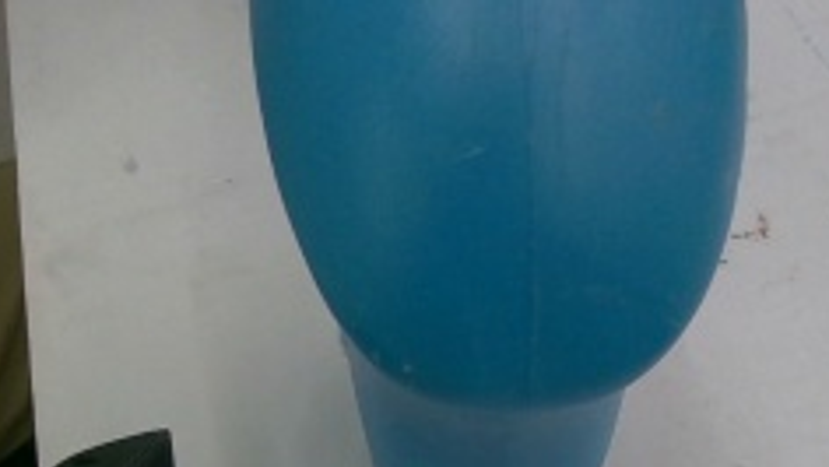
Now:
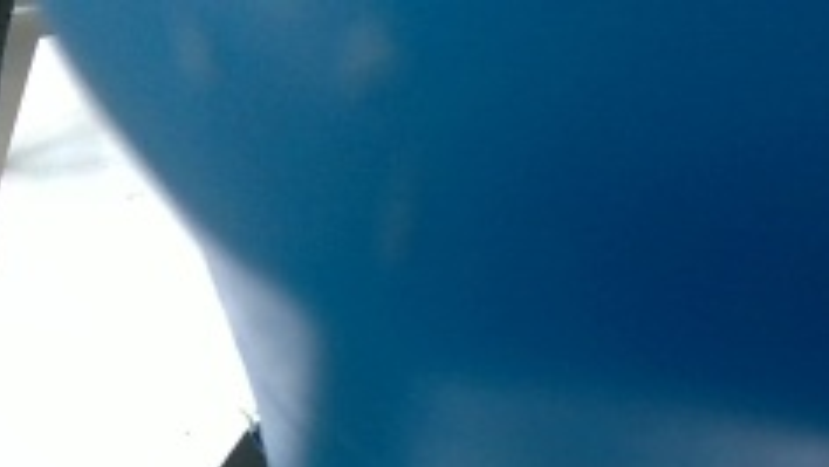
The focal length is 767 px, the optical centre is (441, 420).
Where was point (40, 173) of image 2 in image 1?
out of view
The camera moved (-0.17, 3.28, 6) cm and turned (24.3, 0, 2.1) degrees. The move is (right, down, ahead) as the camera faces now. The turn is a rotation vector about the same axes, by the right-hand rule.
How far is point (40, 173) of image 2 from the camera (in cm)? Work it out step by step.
Match in image 1: out of view, so can't triangulate
Estimated depth ≈ 35.9 cm
